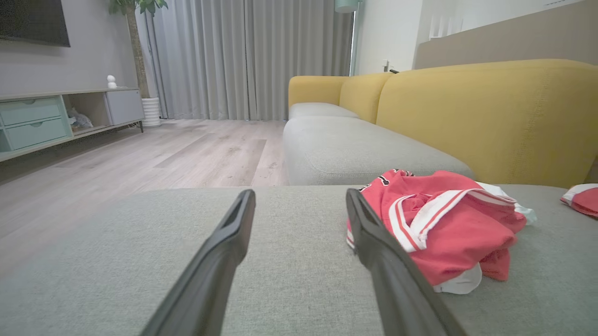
Q1. Depth to point (53, 183), please.
A. 1.3 meters
B. 0.6 meters
A1. A

Q2. Distance from camera to point (327, 220): does it exceed 0.17 meters?
A. Yes
B. No
A2. A

Q3. Point (216, 153) and point (326, 80): which one is nearer to the camera?
A. point (216, 153)
B. point (326, 80)
A3. A

